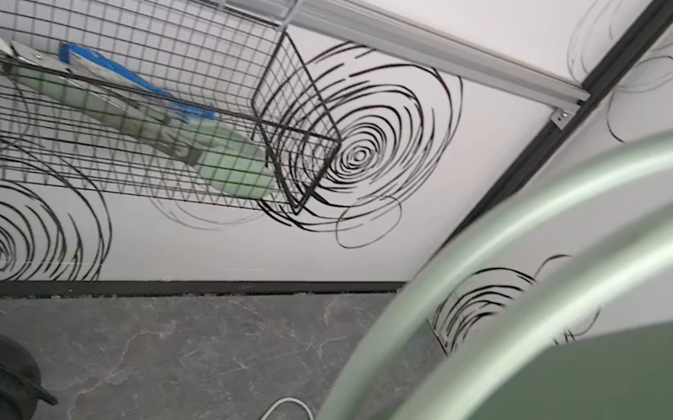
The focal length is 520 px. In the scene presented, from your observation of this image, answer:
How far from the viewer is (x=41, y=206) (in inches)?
23.81

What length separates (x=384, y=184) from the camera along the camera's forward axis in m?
0.833

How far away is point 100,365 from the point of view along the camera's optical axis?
1.965 ft

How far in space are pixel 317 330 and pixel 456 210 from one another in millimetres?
329

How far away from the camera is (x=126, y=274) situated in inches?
28.75

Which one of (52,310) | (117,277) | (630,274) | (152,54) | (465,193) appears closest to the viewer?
(630,274)

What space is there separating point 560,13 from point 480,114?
0.151 m

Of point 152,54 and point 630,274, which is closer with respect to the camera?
point 630,274

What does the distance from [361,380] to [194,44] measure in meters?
0.487

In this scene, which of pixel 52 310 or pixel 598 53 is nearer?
pixel 52 310

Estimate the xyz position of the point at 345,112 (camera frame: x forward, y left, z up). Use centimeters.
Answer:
(69.8, -0.8, 11.3)

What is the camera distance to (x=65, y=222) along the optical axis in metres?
0.633

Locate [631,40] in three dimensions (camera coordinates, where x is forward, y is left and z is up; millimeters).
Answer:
(795, -409, 216)

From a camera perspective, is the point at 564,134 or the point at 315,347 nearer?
the point at 315,347

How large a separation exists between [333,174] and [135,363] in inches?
14.33

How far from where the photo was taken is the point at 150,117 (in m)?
0.380

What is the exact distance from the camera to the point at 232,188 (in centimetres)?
43.1

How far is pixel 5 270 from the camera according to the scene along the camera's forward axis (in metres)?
0.637

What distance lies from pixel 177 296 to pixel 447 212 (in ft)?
1.603

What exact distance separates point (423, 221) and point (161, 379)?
20.39 inches

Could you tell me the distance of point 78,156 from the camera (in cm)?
58.2

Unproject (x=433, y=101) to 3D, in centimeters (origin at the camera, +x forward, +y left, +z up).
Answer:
(74.9, -13.0, 13.4)

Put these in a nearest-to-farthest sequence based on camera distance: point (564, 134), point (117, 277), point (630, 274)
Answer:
point (630, 274)
point (117, 277)
point (564, 134)
